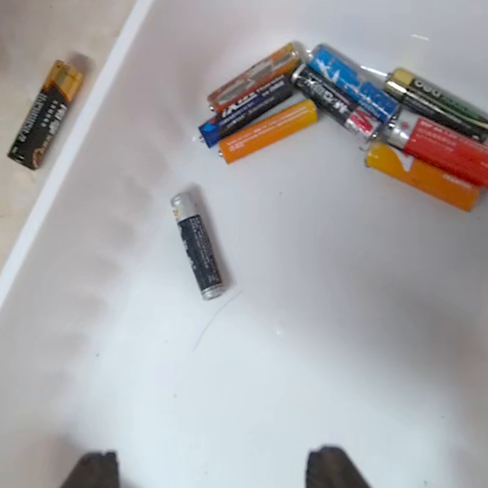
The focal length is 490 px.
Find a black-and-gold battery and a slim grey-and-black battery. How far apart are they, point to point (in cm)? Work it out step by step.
Black-and-gold battery: at (57, 95), depth ≈ 23.2 cm
Slim grey-and-black battery: at (183, 207), depth ≈ 21.6 cm
Difference across the image ≈ 7.8 cm
Depth difference = 23.2 − 21.6 = 1.6 cm
Total distance = √(difference across the image² + depth difference²) = √(7.8² + 1.6²) = 8.0 cm
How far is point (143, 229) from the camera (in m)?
0.219
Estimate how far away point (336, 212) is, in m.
0.205
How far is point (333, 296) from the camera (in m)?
0.198
